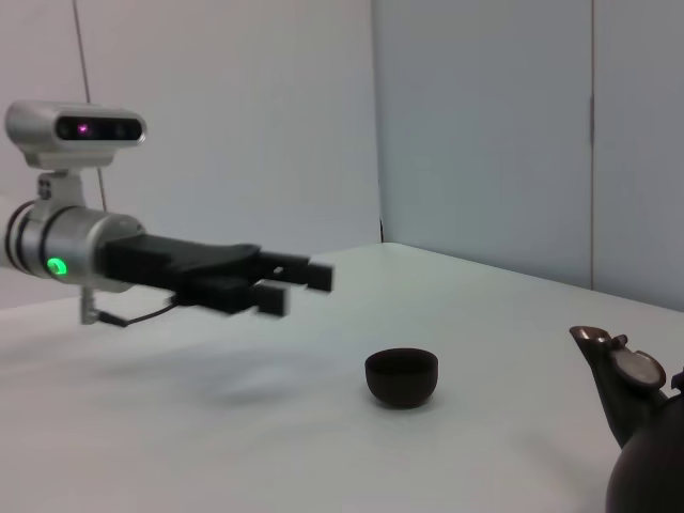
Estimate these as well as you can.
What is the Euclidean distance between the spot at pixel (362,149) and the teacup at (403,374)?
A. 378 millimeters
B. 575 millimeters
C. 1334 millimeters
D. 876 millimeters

B. 575 millimeters

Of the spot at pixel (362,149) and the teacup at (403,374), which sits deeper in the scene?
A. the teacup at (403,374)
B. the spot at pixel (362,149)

B. the spot at pixel (362,149)

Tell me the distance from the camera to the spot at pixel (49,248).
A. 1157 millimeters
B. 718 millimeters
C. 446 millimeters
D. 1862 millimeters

C. 446 millimeters

